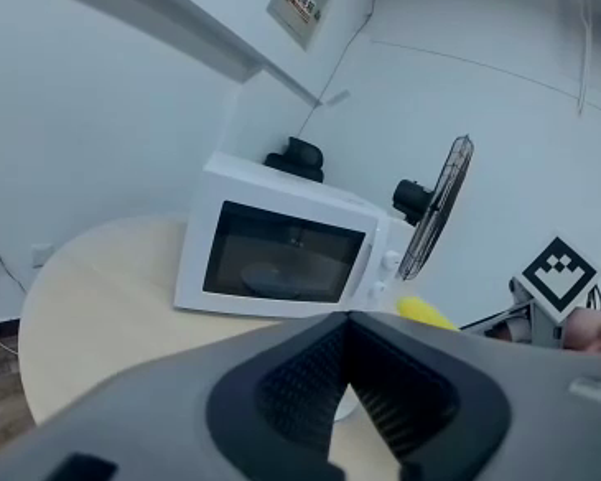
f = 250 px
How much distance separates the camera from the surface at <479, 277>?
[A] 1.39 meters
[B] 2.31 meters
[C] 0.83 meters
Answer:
[A] 1.39 meters
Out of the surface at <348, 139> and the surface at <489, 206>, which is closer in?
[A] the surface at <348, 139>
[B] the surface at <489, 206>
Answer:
[B] the surface at <489, 206>
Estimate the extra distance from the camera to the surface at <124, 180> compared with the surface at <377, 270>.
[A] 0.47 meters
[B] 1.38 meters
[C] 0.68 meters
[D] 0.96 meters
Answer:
[A] 0.47 meters
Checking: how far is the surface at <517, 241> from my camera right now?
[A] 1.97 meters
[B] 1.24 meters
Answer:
[B] 1.24 meters
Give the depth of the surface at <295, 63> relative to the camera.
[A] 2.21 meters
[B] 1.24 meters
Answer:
[B] 1.24 meters
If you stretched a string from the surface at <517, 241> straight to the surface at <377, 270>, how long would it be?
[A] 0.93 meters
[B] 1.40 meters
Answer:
[B] 1.40 meters
